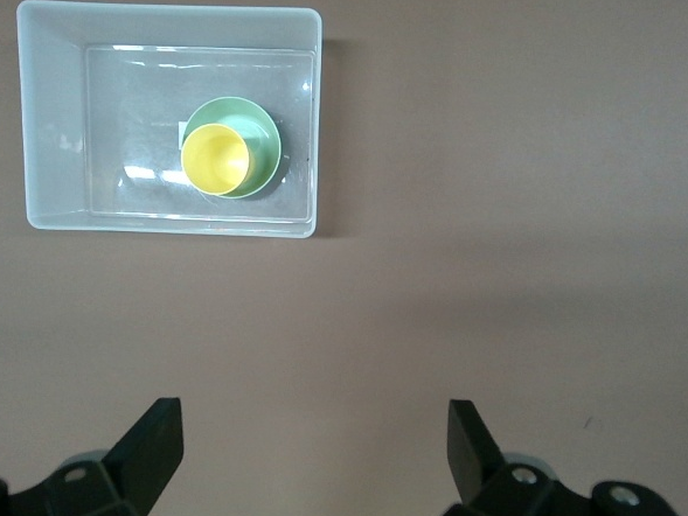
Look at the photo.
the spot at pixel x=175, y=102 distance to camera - 22.7 in
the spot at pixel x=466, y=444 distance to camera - 4.9 in
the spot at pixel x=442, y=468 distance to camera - 24.9 in
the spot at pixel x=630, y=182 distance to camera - 23.0 in
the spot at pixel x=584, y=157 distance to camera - 22.9 in
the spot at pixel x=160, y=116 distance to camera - 22.8 in
